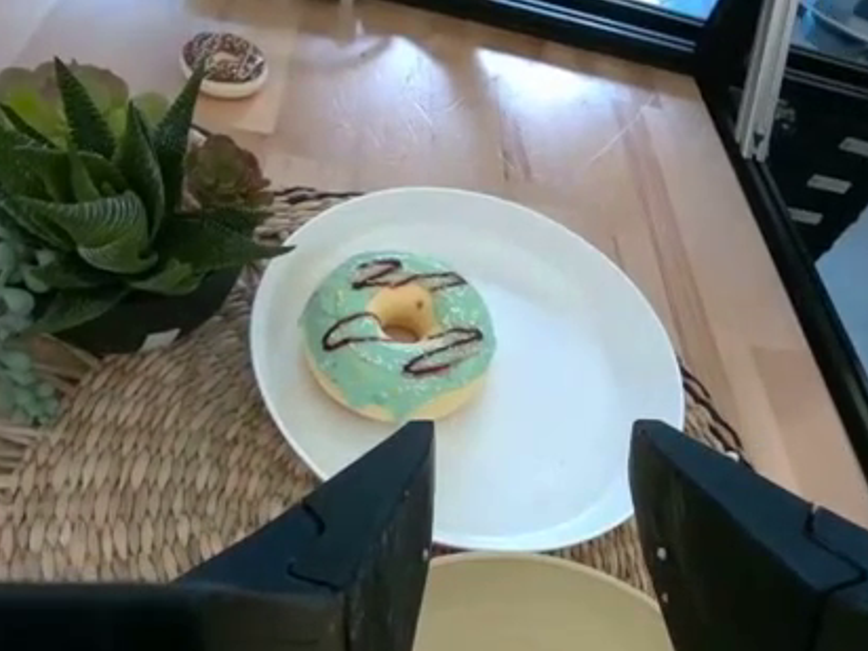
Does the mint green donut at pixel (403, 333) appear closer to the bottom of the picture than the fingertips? No.
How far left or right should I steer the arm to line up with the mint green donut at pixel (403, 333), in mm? To line the gripper up with the mint green donut at pixel (403, 333), it needs to move 40 mm left.
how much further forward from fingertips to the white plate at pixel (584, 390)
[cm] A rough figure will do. Along the gripper's pointing direction, the white plate at pixel (584, 390) lies ahead of the fingertips by 21 cm.
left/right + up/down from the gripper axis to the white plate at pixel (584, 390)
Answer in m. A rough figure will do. To line the gripper up with the white plate at pixel (584, 390) in its own frame, it should move 0.04 m right and 0.08 m down.
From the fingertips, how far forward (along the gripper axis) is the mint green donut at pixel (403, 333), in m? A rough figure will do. Only counting the approach direction, the mint green donut at pixel (403, 333) is forward of the fingertip plane by 0.18 m.
